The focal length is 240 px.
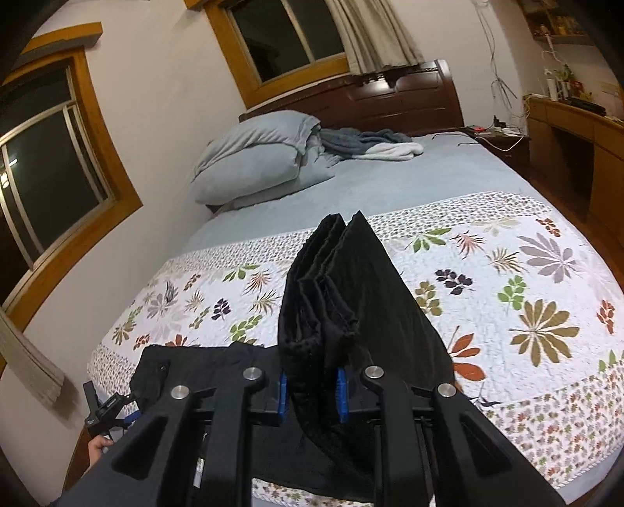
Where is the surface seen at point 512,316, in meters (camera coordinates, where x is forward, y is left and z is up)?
(0.333, -0.387, -0.093)

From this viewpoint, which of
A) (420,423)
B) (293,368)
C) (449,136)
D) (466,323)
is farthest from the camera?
(449,136)

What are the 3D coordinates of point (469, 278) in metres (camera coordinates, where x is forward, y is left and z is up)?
(0.454, -0.354, -0.023)

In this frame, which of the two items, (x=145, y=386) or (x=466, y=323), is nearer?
(x=466, y=323)

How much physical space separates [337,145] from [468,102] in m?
1.309

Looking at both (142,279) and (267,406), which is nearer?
(267,406)

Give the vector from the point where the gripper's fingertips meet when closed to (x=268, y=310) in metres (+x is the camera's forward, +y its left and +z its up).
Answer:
(0.529, 0.119, -0.082)

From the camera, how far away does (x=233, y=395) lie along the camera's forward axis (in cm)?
6.4

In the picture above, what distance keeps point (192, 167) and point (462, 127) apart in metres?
2.549

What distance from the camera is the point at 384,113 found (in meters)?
1.610

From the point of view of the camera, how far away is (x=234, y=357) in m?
0.472

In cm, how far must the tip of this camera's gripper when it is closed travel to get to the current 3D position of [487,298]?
44.8

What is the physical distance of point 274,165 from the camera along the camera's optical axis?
3.999 ft

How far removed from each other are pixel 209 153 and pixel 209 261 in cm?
82.5

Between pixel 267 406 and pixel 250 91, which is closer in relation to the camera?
pixel 267 406

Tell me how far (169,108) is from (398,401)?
2.741 m

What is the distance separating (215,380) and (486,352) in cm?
52.1

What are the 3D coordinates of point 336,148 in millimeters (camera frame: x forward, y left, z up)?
(1477, -173, 805)

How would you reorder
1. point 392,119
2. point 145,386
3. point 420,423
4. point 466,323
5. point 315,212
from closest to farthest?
point 420,423 → point 466,323 → point 145,386 → point 315,212 → point 392,119

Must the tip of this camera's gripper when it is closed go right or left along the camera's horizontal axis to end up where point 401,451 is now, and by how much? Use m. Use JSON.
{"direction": "right", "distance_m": 0.021}

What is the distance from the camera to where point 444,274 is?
49.8 cm

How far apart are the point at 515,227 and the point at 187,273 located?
1278mm

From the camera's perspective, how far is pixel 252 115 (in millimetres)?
1952

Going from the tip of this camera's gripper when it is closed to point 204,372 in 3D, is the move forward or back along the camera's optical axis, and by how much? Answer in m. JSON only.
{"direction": "forward", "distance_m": 0.324}

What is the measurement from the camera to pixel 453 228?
609 mm

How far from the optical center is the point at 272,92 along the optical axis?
1.843 m

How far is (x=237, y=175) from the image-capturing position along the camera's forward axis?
1289 mm
